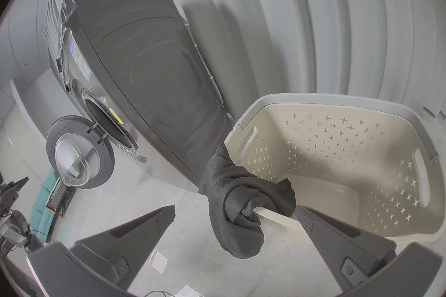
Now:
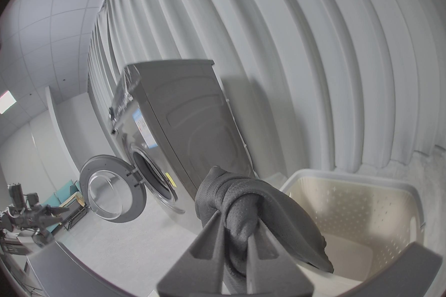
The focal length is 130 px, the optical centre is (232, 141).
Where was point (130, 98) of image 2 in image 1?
[64, 30]
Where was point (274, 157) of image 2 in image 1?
[249, 96]
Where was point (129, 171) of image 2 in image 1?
[89, 128]
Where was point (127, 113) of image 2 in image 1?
[66, 52]
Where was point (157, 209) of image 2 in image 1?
[132, 166]
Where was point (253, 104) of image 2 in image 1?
[222, 32]
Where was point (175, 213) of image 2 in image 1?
[143, 163]
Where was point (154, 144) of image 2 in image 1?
[90, 74]
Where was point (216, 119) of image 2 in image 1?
[171, 43]
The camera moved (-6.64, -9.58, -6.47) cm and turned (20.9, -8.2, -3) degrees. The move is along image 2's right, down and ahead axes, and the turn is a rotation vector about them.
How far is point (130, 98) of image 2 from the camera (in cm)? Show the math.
Match in image 1: (64, 30)
Lens distortion: too large to triangulate
Depth by eye ~ 27.6 cm
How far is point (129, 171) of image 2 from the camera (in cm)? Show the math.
Match in image 1: (89, 128)
Lens distortion: too large to triangulate
Depth by eye ~ 59.9 cm
